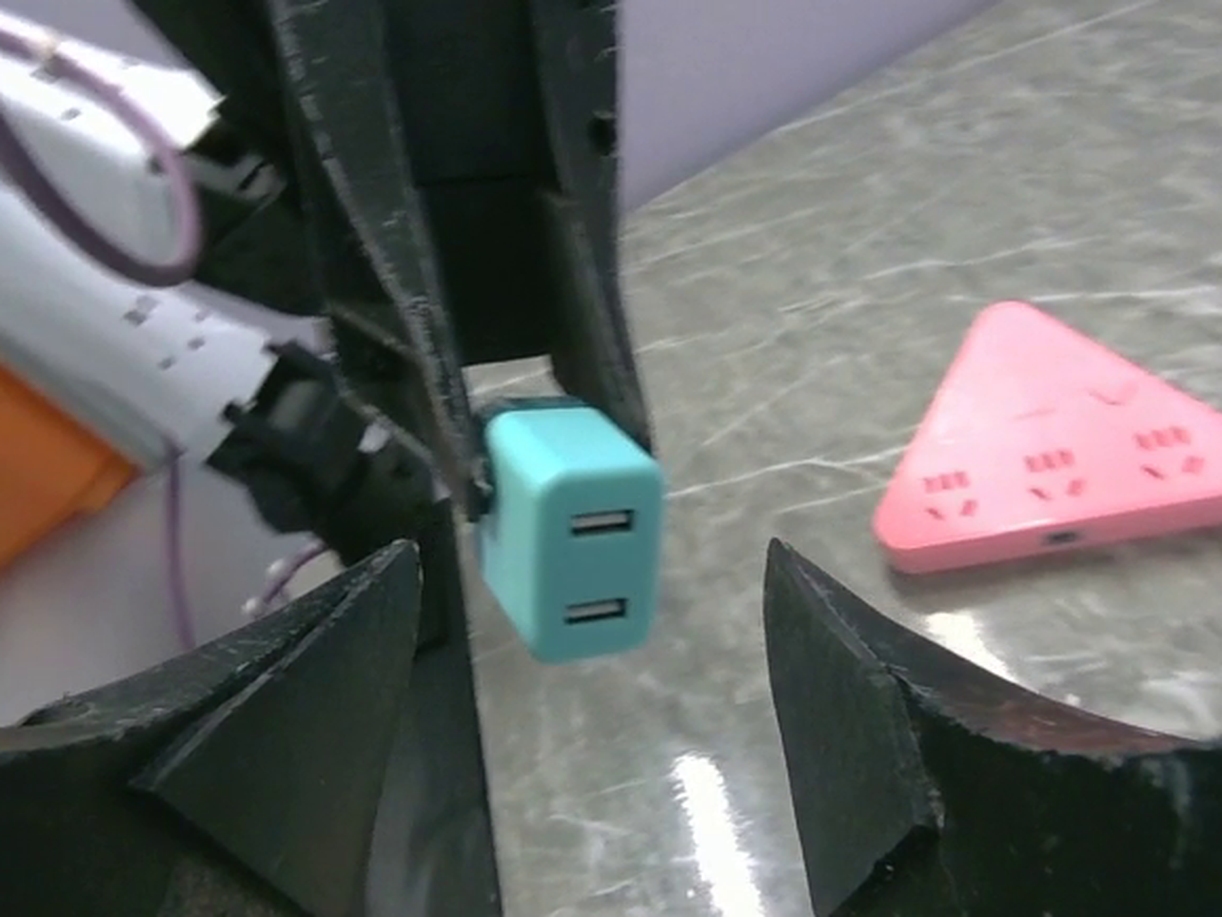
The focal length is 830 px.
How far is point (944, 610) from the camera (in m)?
0.362
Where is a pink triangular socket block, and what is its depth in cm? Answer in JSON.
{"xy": [1052, 447], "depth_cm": 34.8}
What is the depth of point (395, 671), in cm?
13.5
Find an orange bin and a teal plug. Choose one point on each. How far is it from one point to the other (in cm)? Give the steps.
Orange bin: at (13, 469), depth ≈ 72.3 cm
Teal plug: at (569, 532), depth ≈ 14.8 cm
Difference across the image ≈ 52.2 cm
Depth difference = 72.3 − 14.8 = 57.5 cm
Distance = √(difference across the image² + depth difference²) = √(52.2² + 57.5²) = 77.7 cm
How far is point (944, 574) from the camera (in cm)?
37.2
